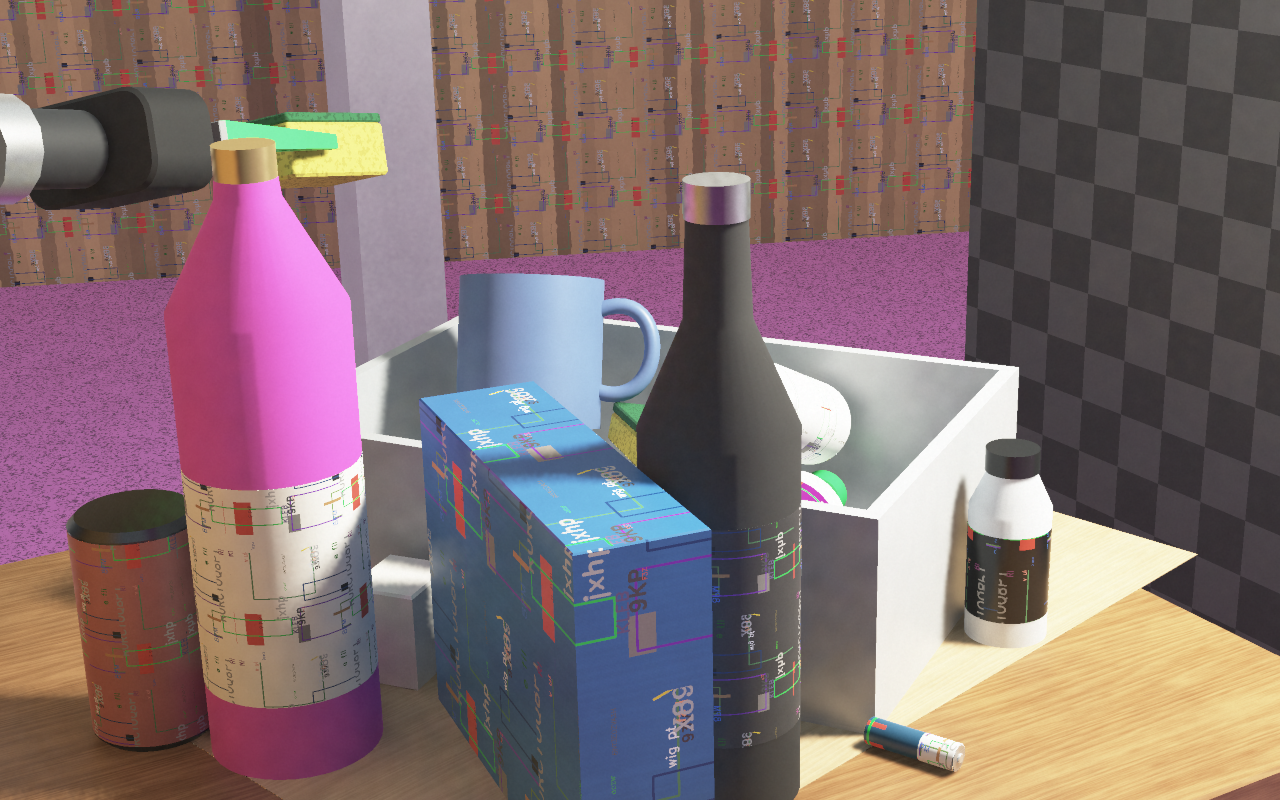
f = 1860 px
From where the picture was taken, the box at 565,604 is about 0.774 m away.
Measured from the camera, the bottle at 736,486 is 0.825 m away.
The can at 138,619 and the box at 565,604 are 0.270 m apart.
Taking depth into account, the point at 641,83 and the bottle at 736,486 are 3.574 m apart.
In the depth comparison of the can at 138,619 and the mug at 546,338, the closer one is the can.
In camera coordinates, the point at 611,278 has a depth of 4.210 m.
